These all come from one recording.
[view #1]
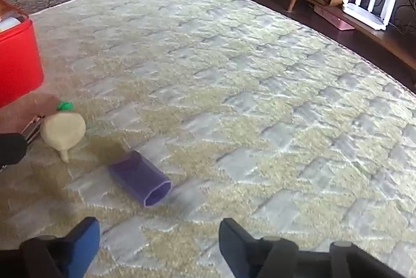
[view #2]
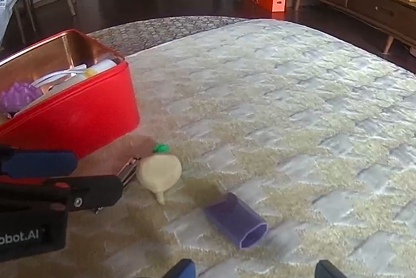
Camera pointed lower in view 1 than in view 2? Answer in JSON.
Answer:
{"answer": "yes"}
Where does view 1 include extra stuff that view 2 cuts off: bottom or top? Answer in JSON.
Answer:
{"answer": "bottom"}
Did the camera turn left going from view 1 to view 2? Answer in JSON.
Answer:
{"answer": "yes"}
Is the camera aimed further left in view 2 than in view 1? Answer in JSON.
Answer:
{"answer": "yes"}
